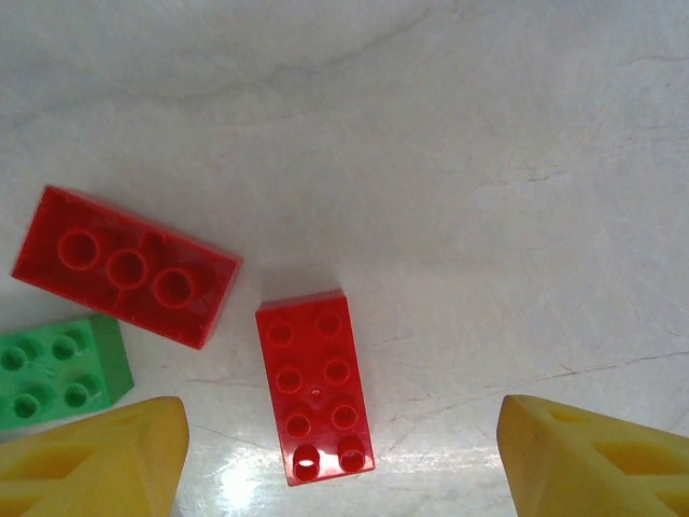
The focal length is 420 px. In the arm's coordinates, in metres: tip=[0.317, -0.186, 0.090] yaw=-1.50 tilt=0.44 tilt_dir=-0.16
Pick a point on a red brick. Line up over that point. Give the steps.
Red brick: at (314, 386)
Spot straight below the gripper: (324, 358)
Offset right in the image ≈ -0.004 m
Offset up in the image ≈ -0.010 m
Image right, in the arm's axes = (cos(yaw), sin(yaw)) = (cos(-1.50), sin(-1.50)) = (0.071, -0.997)
Image up, in the arm's axes = (-sin(yaw), cos(yaw)) = (0.997, 0.071)
Move = offset right × image right + offset up × image up = -0.004 × (0.071, -0.997) + (-0.010) × (0.997, 0.071) = (-0.010, 0.003) m
New position = tip + move = (0.317, -0.186) + (-0.010, 0.003) = (0.307, -0.183) m
Distance to move = √((-0.010)² + 0.003²) = 0.010 m
Lined up already (within 0.02 m)? 0.010 < 0.02, so yes
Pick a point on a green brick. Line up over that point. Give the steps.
Green brick: at (59, 372)
Spot straight below the gripper: (324, 358)
Offset right in the image ≈ -0.087 m
Offset up in the image ≈ -0.003 m
Image right, in the arm's axes = (cos(yaw), sin(yaw)) = (cos(-1.50), sin(-1.50)) = (0.071, -0.997)
Image up, in the arm's axes = (-sin(yaw), cos(yaw)) = (0.997, 0.071)
Move = offset right × image right + offset up × image up = -0.087 × (0.071, -0.997) + (-0.003) × (0.997, 0.071) = (-0.009, 0.087) m
New position = tip + move = (0.317, -0.186) + (-0.009, 0.087) = (0.308, -0.099) m
Distance to move = √((-0.009)² + 0.087²) = 0.087 m
Lined up already (within 0.02 m)? 0.087 ≥ 0.02, so no
